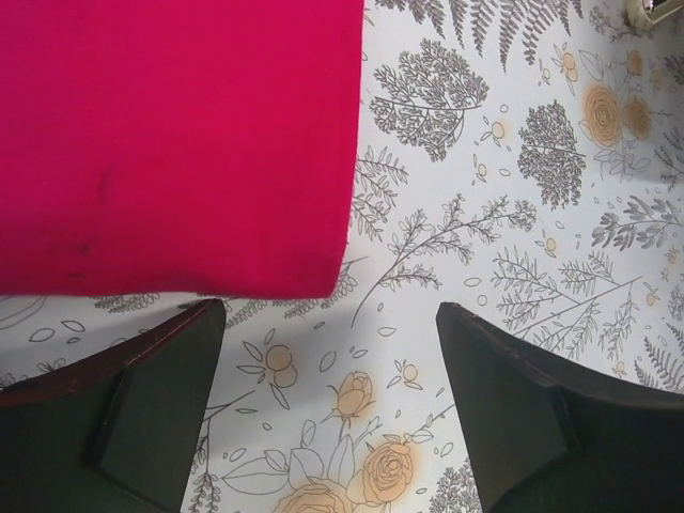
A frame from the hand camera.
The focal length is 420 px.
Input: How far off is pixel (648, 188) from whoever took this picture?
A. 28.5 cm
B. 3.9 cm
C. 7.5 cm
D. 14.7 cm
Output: A
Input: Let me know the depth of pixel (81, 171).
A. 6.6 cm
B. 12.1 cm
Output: B
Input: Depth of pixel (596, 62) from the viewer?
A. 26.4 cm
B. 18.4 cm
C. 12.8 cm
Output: A
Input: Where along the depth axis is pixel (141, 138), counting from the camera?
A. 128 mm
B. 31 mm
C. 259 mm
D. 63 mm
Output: A
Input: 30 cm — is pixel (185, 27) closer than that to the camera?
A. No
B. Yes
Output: B
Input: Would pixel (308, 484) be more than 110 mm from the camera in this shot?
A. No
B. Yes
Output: B
